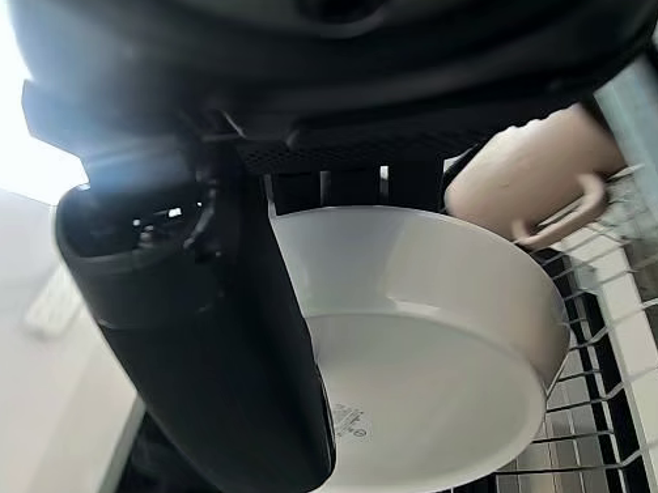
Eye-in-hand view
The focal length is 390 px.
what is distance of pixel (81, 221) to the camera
0.060 m

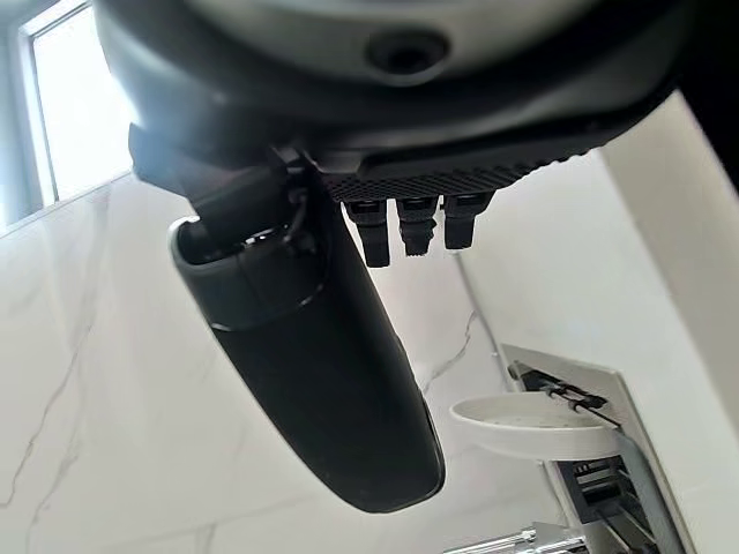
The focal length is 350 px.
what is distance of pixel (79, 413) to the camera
0.849 m

